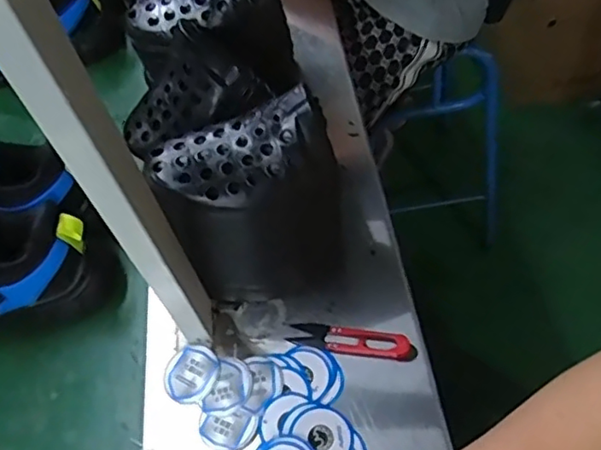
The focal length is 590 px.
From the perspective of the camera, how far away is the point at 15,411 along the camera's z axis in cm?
53.4

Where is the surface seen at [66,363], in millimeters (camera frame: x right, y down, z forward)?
(-216, 128, 555)

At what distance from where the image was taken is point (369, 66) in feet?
2.79

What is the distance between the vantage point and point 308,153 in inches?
17.18

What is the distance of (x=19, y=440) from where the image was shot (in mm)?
515

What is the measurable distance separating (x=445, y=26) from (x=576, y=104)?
1060mm

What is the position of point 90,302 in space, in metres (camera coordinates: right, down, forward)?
(-0.200, 0.074, 0.573)

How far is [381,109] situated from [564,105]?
43.93 inches

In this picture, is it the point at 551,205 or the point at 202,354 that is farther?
the point at 551,205

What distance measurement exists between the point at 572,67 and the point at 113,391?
1591mm

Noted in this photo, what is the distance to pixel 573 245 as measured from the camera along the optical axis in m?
1.50

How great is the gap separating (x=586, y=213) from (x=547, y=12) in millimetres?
549

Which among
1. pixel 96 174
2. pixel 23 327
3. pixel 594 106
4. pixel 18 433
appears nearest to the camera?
pixel 96 174

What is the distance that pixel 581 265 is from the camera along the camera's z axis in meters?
1.51

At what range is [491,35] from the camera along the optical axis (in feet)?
5.38

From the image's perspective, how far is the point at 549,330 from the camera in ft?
5.13

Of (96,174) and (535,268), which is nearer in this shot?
(96,174)

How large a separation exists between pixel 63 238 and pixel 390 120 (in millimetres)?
868

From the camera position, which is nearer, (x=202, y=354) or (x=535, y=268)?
(x=202, y=354)

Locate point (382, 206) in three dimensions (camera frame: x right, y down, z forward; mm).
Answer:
(83, -19, 594)

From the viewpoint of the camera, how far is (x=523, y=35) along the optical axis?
1614 millimetres

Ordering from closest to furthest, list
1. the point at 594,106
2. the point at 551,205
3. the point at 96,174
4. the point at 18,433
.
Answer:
the point at 96,174
the point at 18,433
the point at 551,205
the point at 594,106

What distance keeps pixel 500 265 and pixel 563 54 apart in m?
0.63
